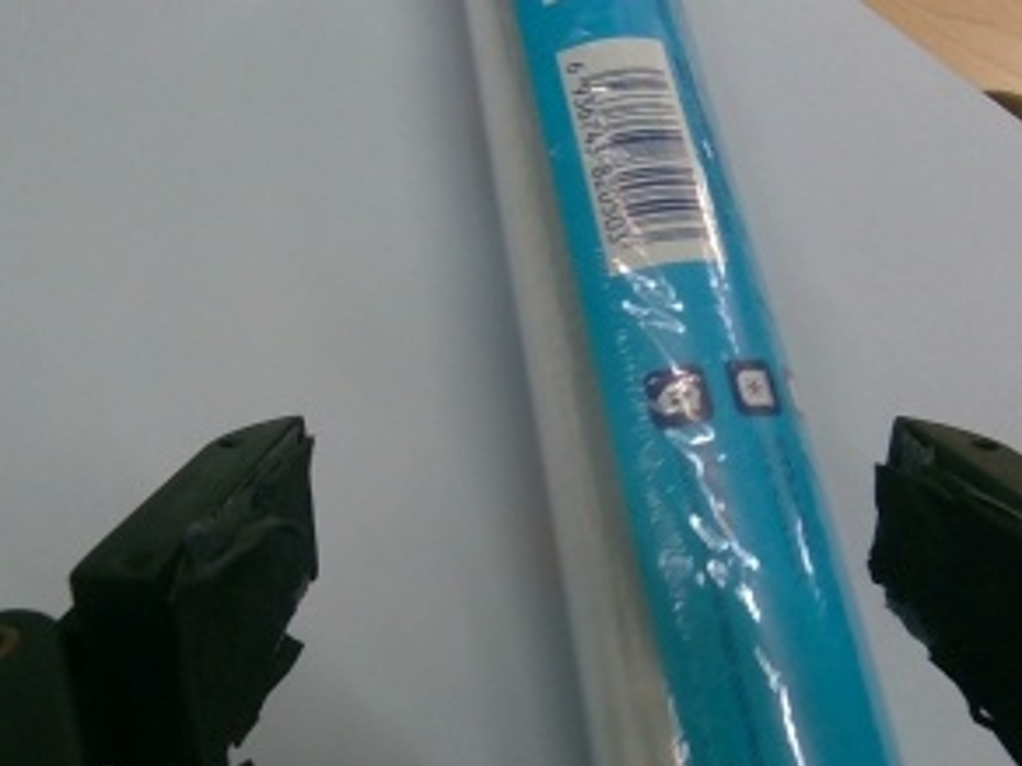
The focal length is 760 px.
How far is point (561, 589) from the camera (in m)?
0.188
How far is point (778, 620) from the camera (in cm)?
13.5
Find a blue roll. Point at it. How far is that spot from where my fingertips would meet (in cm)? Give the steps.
Where the fingertips would meet: pixel (590, 477), depth ≈ 11.2 cm
Blue roll: pixel (698, 435), depth ≈ 14.6 cm
Forward = object depth − fingertip depth = 14.6 − 11.2 = 3.4 cm
Right of the fingertips ≈ 2.3 cm
Down from the fingertips ≈ -0.6 cm
Straight-line distance = √(forward² + right² + down²) = √(3.4² + 2.3² + (-0.6)²) = 4.1 cm
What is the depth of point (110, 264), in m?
0.208
